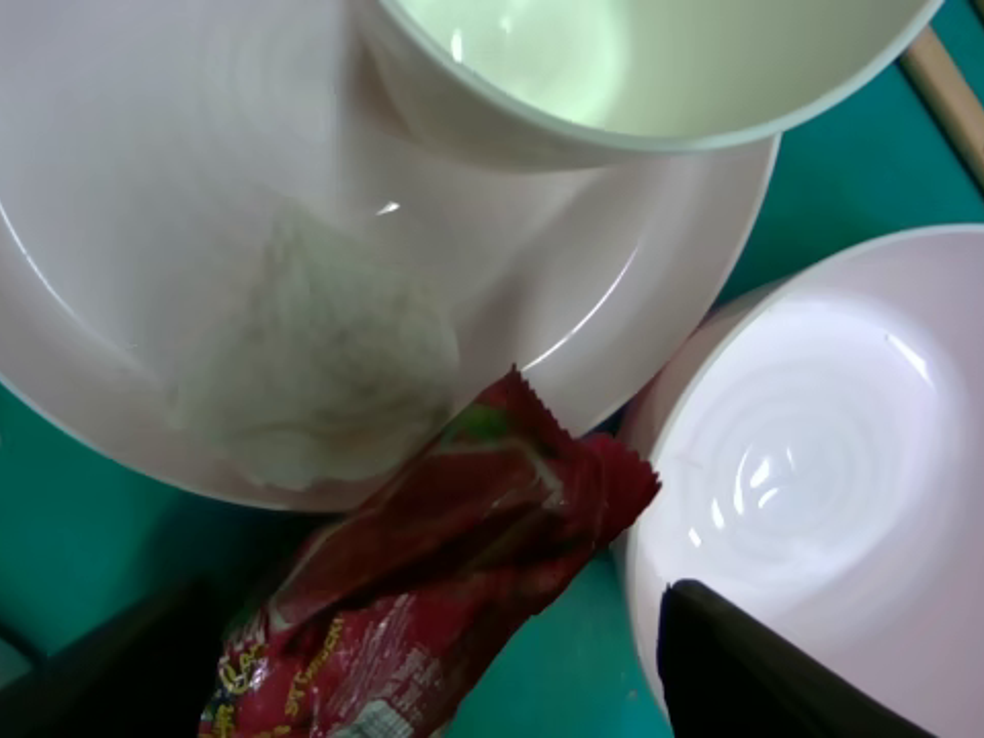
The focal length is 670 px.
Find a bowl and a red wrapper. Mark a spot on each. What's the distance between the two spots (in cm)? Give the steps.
Bowl: pixel (534, 83), depth ≈ 15.0 cm
Red wrapper: pixel (355, 659), depth ≈ 13.6 cm
Difference across the image ≈ 13.0 cm
Depth difference = 15.0 − 13.6 = 1.4 cm
Total distance = √(difference across the image² + depth difference²) = √(13.0² + 1.4²) = 13.1 cm
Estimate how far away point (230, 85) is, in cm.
14.5
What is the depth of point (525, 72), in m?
0.150
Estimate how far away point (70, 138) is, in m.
0.142
